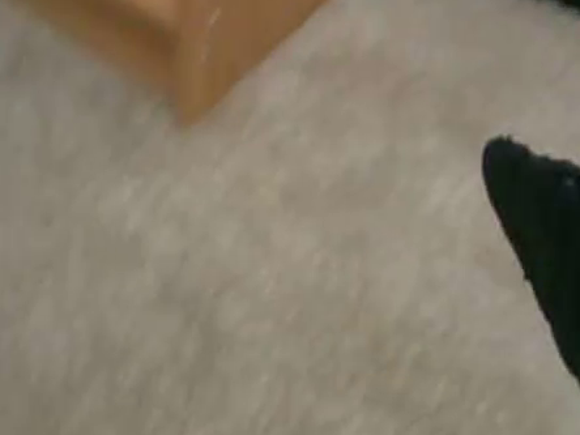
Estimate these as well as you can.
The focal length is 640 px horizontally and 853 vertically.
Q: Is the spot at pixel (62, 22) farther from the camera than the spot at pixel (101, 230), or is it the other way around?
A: The spot at pixel (62, 22).
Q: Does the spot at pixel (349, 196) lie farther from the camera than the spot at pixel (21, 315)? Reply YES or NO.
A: YES.
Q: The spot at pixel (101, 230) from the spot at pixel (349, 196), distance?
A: Approximately 176 millimeters.
